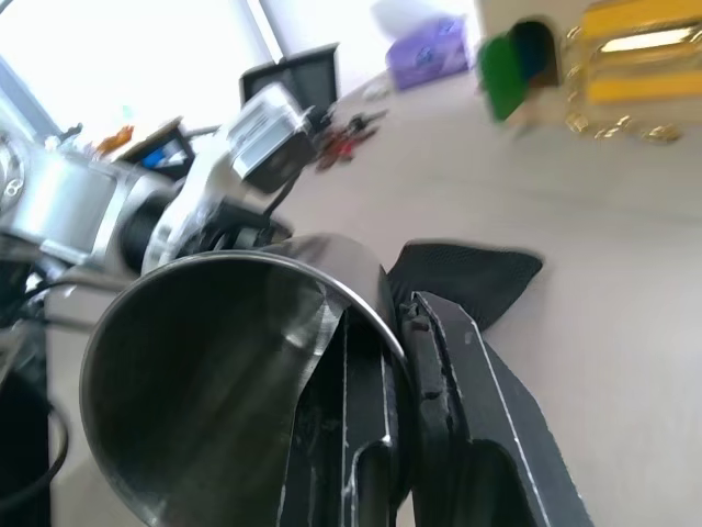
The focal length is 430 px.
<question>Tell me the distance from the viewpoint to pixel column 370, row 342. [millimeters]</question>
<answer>About 69 millimeters.</answer>
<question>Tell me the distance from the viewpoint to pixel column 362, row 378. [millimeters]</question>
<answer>About 63 millimeters.</answer>
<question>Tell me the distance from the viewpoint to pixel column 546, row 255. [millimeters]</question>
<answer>About 276 millimeters.</answer>
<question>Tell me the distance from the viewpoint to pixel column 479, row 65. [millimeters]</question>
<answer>About 386 millimeters.</answer>
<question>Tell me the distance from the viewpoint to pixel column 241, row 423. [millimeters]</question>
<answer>About 109 millimeters.</answer>
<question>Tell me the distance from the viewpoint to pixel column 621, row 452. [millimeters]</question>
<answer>About 176 millimeters.</answer>
